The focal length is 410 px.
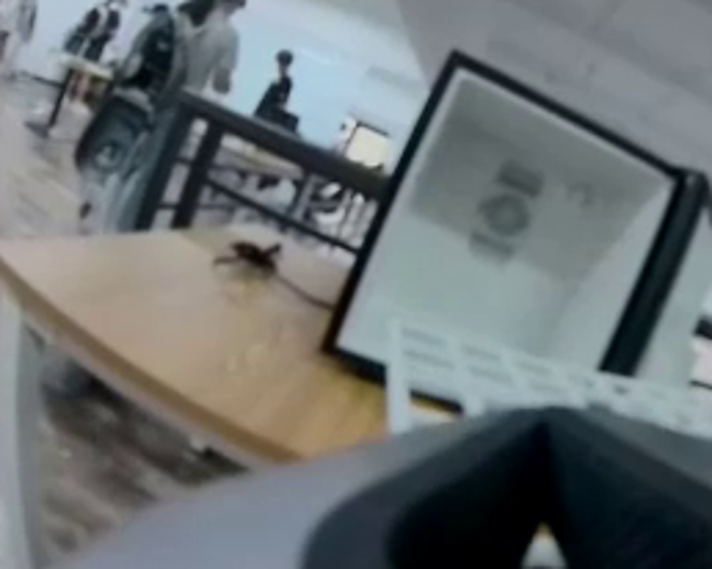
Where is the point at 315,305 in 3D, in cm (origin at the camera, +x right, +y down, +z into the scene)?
(-7.5, 3.9, 83.7)

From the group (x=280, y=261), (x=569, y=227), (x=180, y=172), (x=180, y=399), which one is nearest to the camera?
(x=180, y=399)

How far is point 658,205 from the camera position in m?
0.482

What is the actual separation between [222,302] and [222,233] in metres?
0.372

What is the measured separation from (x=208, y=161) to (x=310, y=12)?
4.286 metres

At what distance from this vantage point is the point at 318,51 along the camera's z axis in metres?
4.771

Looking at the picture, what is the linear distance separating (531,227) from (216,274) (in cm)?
56.7

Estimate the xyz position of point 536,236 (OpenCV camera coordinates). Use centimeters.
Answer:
(31.9, -8.2, 70.1)

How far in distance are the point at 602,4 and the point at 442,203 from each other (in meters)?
3.332

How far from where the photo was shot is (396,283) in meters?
0.755

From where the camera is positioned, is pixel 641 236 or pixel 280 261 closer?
pixel 641 236

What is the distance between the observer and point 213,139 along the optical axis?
4.381 feet

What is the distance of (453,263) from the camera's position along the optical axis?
73.5 cm

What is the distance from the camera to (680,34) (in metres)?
2.290

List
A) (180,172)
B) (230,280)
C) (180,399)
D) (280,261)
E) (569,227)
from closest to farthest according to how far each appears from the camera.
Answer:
(180,399) → (569,227) → (230,280) → (280,261) → (180,172)

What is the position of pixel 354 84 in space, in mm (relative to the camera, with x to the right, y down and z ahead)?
(-138, -2340, 4768)

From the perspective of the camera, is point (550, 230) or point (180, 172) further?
point (180, 172)

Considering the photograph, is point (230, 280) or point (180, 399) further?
point (230, 280)

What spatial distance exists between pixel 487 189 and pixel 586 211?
19.7 cm

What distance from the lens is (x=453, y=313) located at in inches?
29.69

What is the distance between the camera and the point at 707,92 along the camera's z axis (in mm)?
2663

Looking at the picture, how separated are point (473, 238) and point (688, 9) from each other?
3.255 m

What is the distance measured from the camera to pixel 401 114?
191.74 inches
